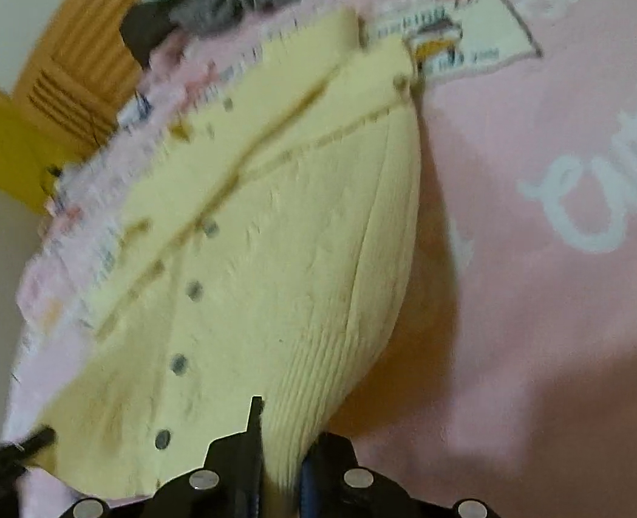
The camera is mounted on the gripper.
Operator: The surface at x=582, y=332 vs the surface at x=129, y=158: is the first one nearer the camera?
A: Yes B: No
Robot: A
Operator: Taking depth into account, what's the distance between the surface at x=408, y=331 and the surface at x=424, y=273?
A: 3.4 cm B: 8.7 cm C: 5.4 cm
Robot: A
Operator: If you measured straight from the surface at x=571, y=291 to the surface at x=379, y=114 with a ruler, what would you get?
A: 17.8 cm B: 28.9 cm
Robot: A
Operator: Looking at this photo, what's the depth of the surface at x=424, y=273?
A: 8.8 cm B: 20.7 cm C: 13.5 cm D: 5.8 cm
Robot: B
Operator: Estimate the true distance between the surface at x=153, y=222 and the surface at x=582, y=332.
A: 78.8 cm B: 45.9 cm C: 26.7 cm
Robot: B
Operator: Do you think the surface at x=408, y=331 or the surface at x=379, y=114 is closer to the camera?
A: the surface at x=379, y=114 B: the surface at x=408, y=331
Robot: B
